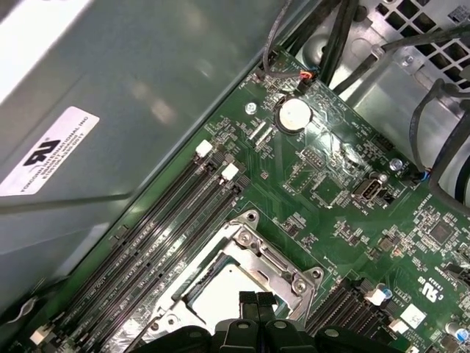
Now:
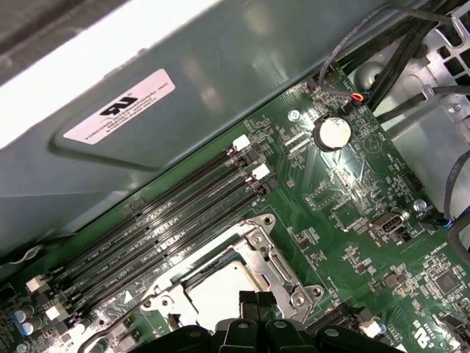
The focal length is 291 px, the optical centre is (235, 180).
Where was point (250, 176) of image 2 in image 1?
[221, 178]
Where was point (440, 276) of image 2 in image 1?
[433, 227]
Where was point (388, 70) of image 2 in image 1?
[333, 39]
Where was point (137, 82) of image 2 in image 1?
[49, 126]
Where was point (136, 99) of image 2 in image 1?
[59, 141]
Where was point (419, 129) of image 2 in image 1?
[379, 90]
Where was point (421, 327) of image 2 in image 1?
[426, 282]
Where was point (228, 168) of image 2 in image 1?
[200, 176]
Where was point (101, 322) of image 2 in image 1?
out of view
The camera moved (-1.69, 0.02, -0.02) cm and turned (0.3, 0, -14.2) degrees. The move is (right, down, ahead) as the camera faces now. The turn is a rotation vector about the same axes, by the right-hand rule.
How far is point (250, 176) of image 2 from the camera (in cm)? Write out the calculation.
Same point in image 1: (221, 178)
Lens distortion: small
Corrected for the turn = (221, 178) rotated by (-0.3, 0, 14.2) degrees = (222, 176)
Parallax in x = 222 − 250 = -28 px
Pixels from centre = 222 − 235 = -13 px
Depth = (focal length × move right − pixels from centre × move ahead) ÷ parallax = (291 × (-1.69) − (-13) × (-0.02)) ÷ (-28) = (-491.79 − 0.26) ÷ (-28) = -492.05 ÷ (-28) = 17.6 cm
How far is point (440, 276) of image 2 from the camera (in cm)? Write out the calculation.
Same point in image 1: (433, 227)
Lens distortion: small
Corrected for the turn = (433, 227) rotated by (-0.3, 0, 14.2) degrees = (415, 276)
Parallax in x = 415 − 440 = -25 px
Pixels from centre = 415 − 235 = 180 px
Depth = (focal length × move right − pixels from centre × move ahead) ÷ parallax = (291 × (-1.69) − 180 × (-0.02)) ÷ (-25) = (-491.79 − (-3.6)) ÷ (-25) = -488.19 ÷ (-25) = 19.5 cm
